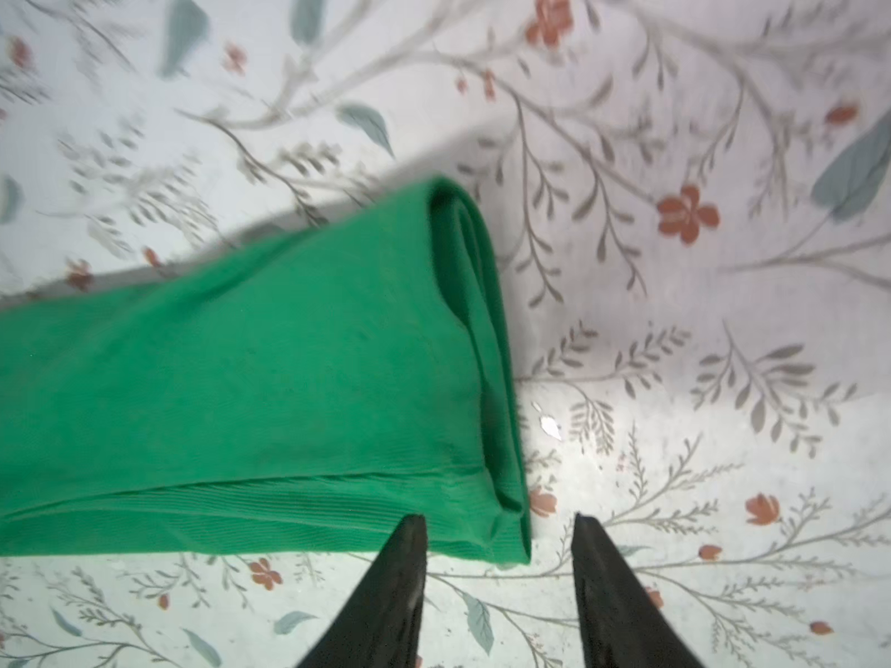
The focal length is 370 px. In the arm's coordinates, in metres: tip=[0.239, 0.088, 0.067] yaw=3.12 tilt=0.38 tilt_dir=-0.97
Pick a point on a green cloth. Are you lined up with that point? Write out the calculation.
Green cloth: at (271, 402)
Where the gripper would land: (529, 435)
Offset right in the picture ≈ -0.117 m
Offset up in the picture ≈ 0.006 m
Picture right, in the arm's axes = (cos(yaw), sin(yaw)) = (cos(3.12), sin(3.12)) = (-1.000, 0.022)
Picture up, in the arm's axes = (-sin(yaw), cos(yaw)) = (-0.022, -1.000)
Move = offset right × picture right + offset up × picture up = -0.117 × (-1.000, 0.022) + 0.006 × (-0.022, -1.000) = (0.117, -0.009) m
New position = tip + move = (0.239, 0.088) + (0.117, -0.009) = (0.356, 0.079) m
Length of the move = √(0.117² + (-0.009)²) = 0.117 m
Lined up (within 0.02 m)? 0.117 ≥ 0.02, so no
